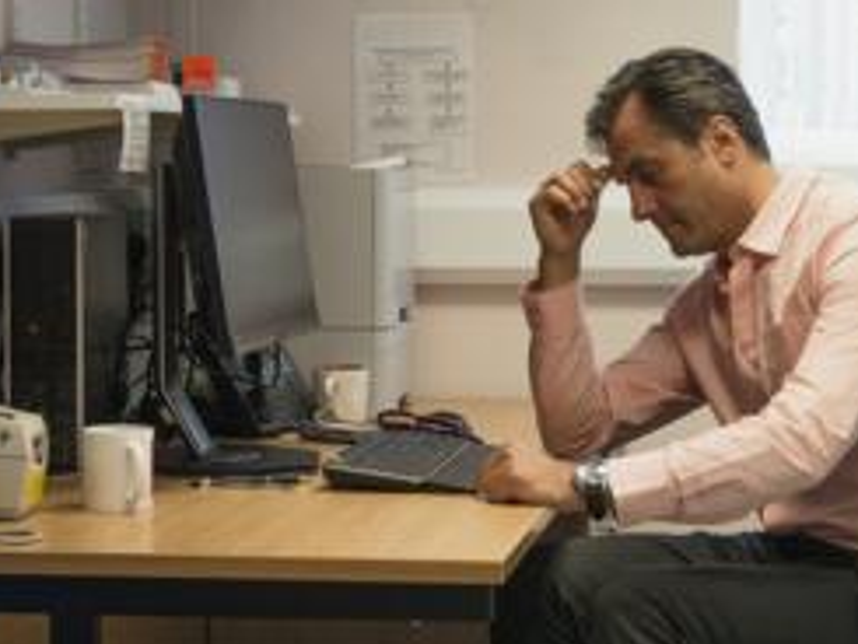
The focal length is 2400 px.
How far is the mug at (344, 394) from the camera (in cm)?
396.7
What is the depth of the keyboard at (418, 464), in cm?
322.3
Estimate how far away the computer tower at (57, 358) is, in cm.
318.0
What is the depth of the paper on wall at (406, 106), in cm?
451.2
